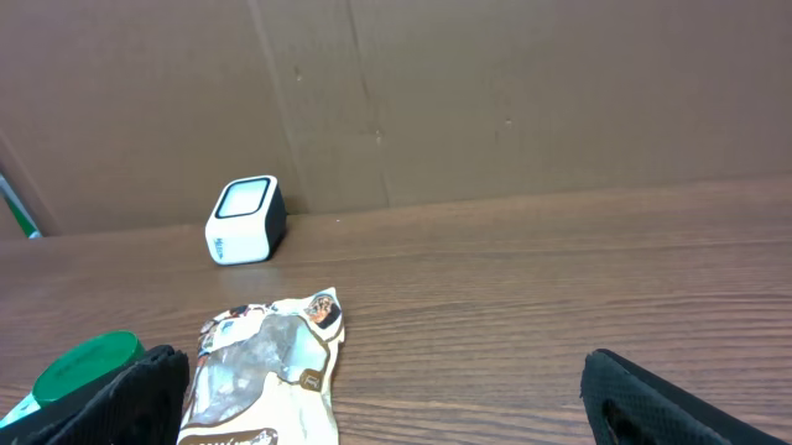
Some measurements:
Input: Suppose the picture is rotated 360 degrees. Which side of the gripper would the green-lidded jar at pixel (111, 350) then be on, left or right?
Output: Left
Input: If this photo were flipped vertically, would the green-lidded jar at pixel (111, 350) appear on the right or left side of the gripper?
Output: Left
